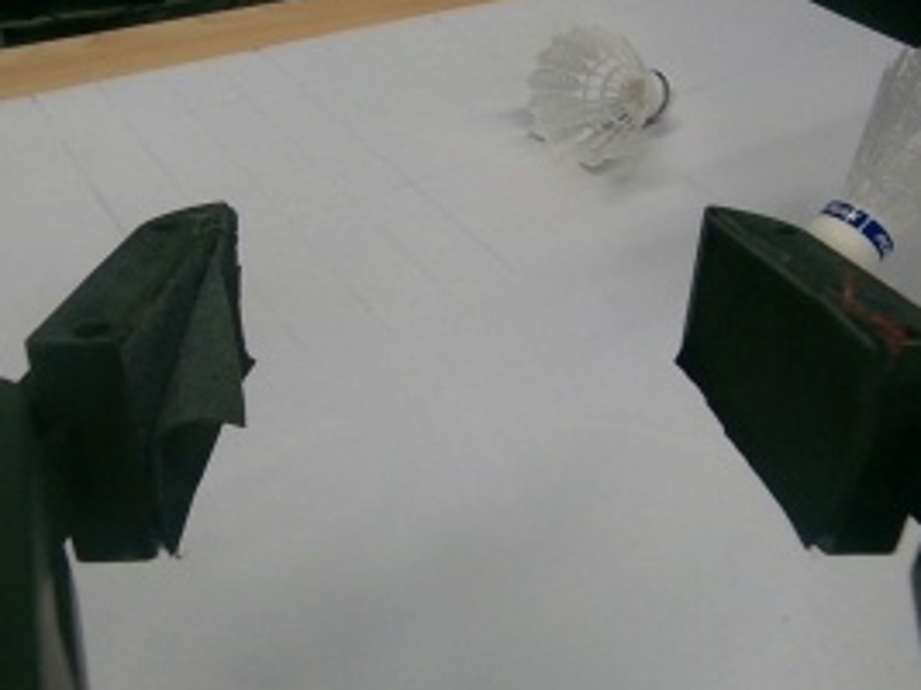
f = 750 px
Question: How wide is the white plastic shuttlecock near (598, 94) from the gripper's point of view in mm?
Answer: 67mm

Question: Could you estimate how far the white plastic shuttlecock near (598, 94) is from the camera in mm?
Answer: 368mm

